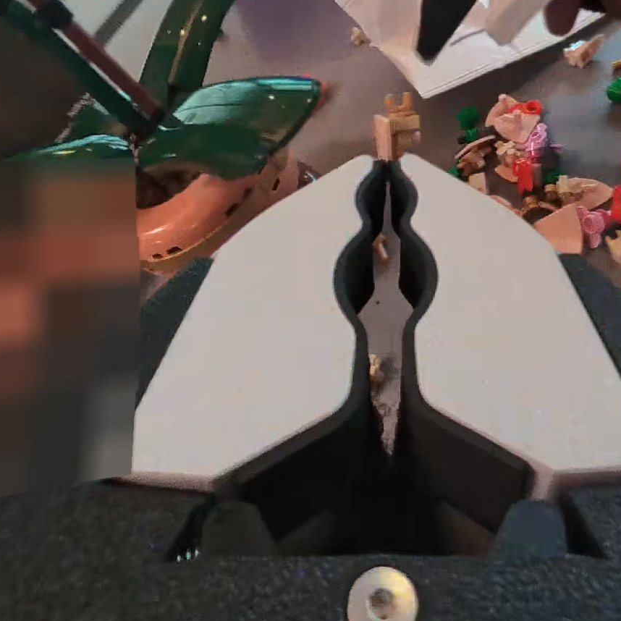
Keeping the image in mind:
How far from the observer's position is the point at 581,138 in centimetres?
21.5

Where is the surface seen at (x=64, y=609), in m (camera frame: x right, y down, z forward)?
(-0.021, 0.026, 0.063)

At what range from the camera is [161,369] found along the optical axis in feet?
0.271

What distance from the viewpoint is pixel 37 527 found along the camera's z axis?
6.9 cm

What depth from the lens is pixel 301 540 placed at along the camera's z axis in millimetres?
204

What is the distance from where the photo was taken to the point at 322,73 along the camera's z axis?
13.04 inches

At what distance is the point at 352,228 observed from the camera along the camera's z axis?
10.1 centimetres

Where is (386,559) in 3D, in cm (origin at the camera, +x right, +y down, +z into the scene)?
(0.8, 2.2, 5.8)

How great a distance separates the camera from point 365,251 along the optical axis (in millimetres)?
100

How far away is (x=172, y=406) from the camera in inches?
3.08

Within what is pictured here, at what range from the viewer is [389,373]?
0.715 feet
